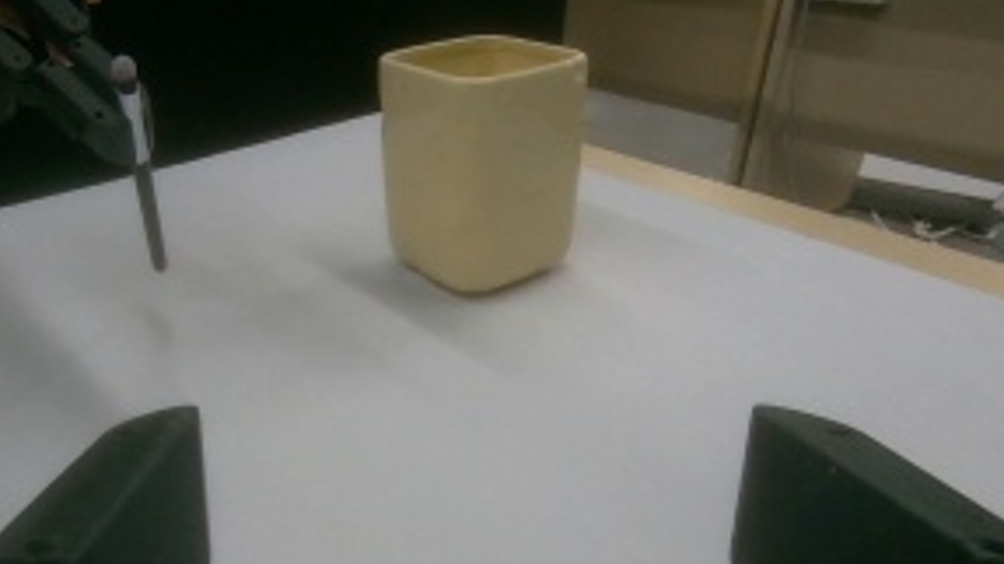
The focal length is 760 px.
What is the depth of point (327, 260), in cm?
44.6
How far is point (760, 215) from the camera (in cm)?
52.6
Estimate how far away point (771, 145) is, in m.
1.459
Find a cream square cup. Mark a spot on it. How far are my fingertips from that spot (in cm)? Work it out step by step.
Where the fingertips would meet: at (461, 443), depth: about 11.2 cm
Cream square cup: at (481, 92), depth: about 33.8 cm
Forward = object depth - fingertip depth = 33.8 - 11.2 = 22.6 cm
Right of the fingertips: about 2.7 cm
Down from the fingertips: about -14.3 cm
Straight-line distance = sqrt(forward^2 + right^2 + down^2) = sqrt(22.6^2 + 2.7^2 + (-14.3)^2) = 26.9 cm
